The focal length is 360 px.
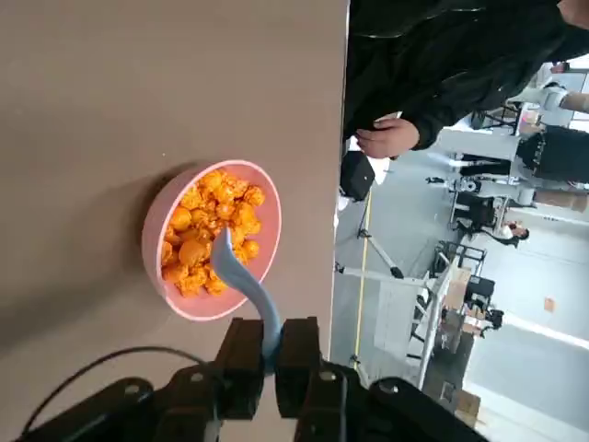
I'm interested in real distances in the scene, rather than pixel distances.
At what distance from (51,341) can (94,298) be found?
37mm

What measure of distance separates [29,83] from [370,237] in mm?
2783

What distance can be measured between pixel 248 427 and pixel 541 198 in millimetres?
1859

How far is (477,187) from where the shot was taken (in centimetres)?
190.4

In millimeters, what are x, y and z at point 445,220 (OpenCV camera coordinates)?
(2553, -74, 6105)

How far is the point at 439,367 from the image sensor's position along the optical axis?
96.23 inches

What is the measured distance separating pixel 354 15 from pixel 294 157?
0.45 meters

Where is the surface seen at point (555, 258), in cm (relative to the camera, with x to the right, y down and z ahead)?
(485.4, 62.9, 663.5)

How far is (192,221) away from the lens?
0.30 metres

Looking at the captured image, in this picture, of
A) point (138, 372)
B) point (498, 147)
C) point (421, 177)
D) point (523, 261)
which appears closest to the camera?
point (138, 372)

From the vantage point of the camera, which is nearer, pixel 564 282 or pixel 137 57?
pixel 137 57

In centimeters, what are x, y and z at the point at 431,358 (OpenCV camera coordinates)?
(93.4, 93.5, 247.2)

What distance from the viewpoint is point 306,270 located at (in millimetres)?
547

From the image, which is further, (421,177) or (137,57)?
(421,177)

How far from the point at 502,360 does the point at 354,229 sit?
389.1 cm

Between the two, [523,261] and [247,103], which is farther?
[523,261]

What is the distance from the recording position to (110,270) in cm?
27.1

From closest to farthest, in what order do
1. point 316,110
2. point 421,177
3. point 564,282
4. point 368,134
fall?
point 316,110 < point 368,134 < point 421,177 < point 564,282

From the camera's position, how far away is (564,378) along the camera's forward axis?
4814 millimetres

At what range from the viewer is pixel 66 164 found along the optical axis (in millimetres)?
227

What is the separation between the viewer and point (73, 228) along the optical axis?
240 millimetres

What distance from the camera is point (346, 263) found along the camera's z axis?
290.3 cm

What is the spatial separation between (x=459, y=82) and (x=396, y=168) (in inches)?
99.11
